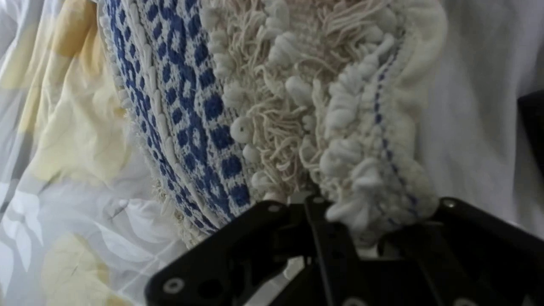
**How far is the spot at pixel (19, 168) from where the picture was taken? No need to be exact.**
Roughly 78 cm.

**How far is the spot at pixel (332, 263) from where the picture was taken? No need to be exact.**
Roughly 8 cm.

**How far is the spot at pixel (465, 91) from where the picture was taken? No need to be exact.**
Roughly 30 cm.

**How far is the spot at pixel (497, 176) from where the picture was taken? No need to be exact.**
Roughly 29 cm.

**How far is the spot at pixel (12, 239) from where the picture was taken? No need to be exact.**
Roughly 78 cm.

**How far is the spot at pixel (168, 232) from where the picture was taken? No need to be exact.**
Roughly 55 cm.

